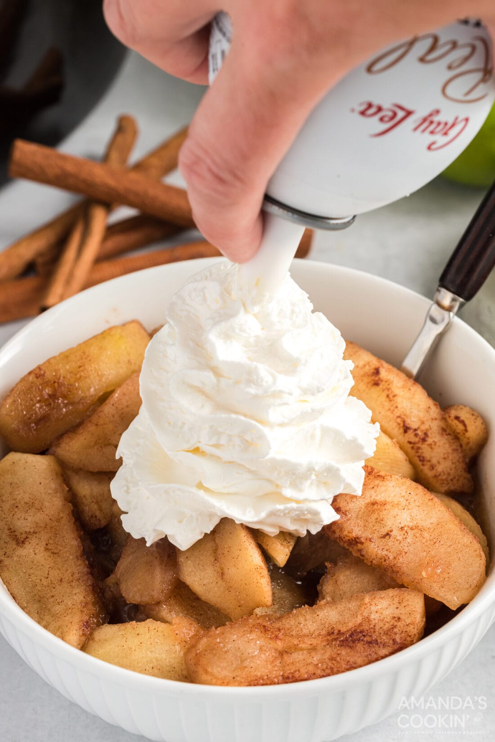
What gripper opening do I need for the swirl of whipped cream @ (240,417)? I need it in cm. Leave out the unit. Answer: 6.6
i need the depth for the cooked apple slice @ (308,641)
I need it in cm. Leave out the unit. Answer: 29.7
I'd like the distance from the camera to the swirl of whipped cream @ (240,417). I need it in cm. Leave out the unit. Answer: 31.0
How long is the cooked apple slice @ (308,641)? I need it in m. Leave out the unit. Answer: 0.062
